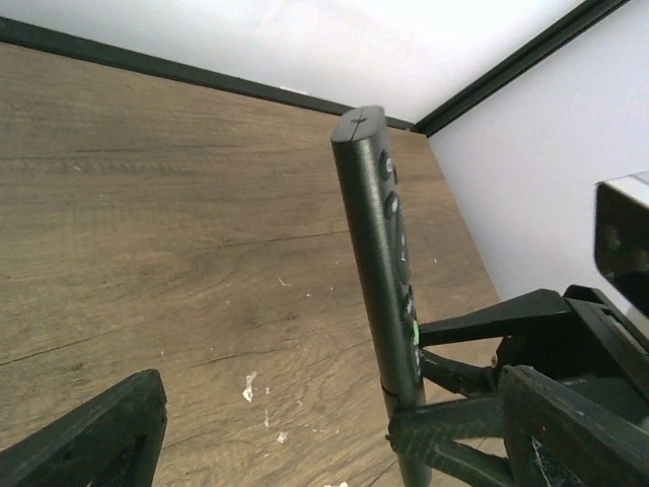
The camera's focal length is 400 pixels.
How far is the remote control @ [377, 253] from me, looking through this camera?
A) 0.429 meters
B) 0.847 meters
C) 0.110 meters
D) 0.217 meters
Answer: C) 0.110 meters
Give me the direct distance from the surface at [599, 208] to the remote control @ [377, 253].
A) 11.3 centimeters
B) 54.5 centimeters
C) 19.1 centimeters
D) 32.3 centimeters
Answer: A) 11.3 centimeters
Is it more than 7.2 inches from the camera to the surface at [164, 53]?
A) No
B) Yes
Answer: B) Yes
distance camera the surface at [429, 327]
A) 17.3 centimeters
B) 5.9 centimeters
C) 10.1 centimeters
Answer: A) 17.3 centimeters
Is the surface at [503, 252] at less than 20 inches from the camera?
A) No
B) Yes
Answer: A) No
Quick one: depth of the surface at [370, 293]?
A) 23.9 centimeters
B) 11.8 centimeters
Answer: B) 11.8 centimeters
